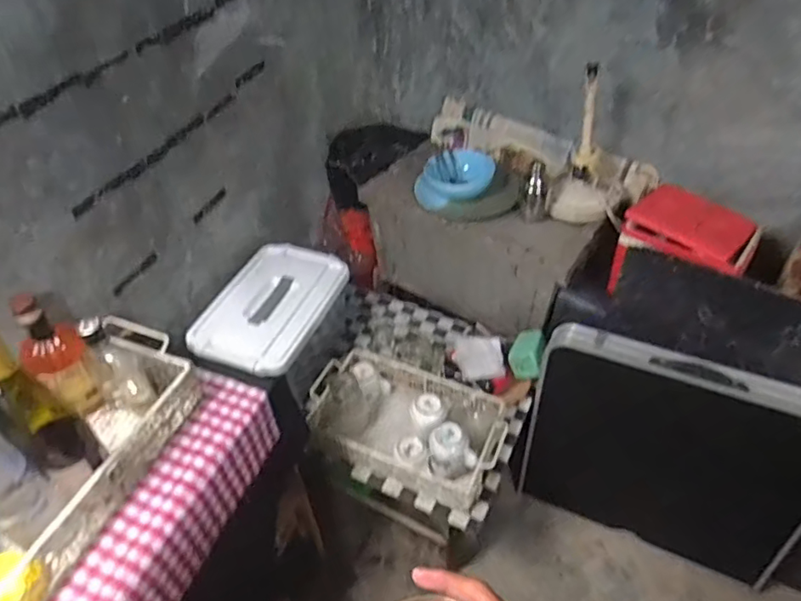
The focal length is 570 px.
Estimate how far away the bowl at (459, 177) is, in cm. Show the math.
Endpoints: (413, 192), (495, 163)
True size ≈ 22.3 cm
Size in the image = √((495 − 413)² + (192 − 163)²) = 87 px
Depth = focal length × true size ÷ size in the image = 570 × 22.3 ÷ 87 = 146.1 cm
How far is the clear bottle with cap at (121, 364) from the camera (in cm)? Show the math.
Endpoints: (90, 317), (142, 412)
True size ≈ 16.7 cm
Size in the image = √((142 − 90)² + (412 − 317)²) = 108 px
Depth = focal length × true size ÷ size in the image = 570 × 16.7 ÷ 108 = 88.1 cm
